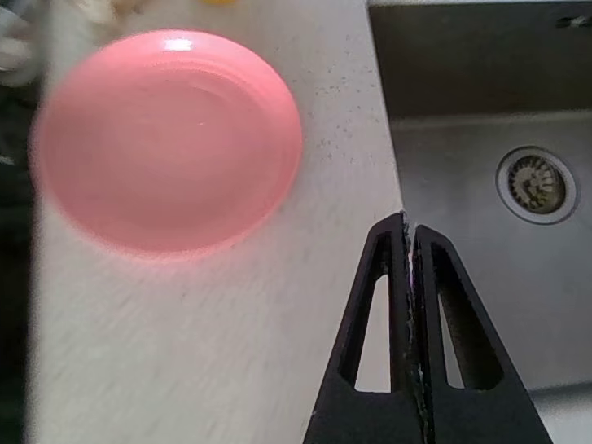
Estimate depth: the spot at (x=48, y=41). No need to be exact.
It's roughly 48 centimetres from the lens.

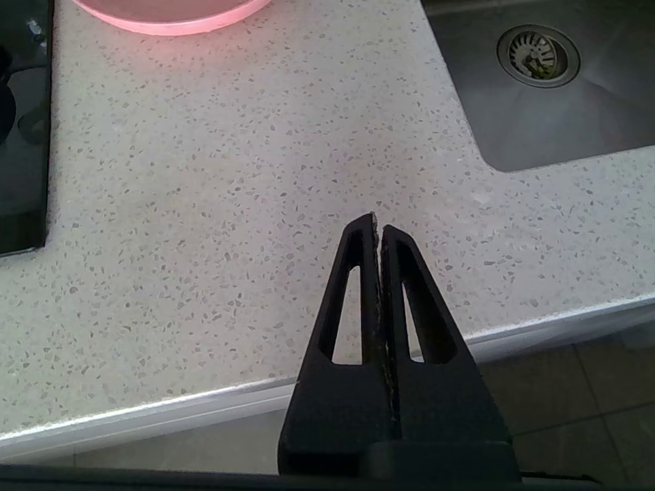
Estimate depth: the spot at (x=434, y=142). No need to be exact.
It's roughly 30 centimetres from the lens.

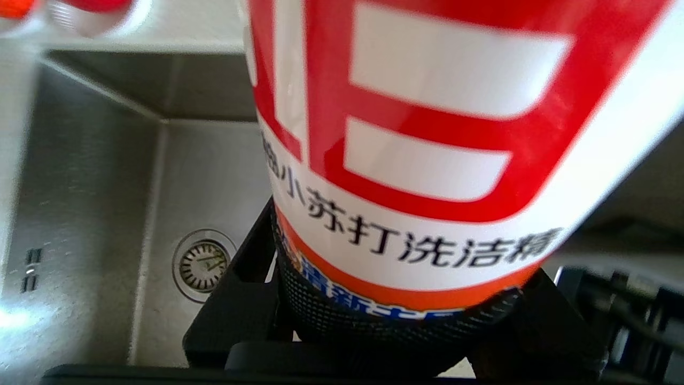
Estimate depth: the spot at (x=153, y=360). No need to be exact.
It's roughly 55 centimetres from the lens.

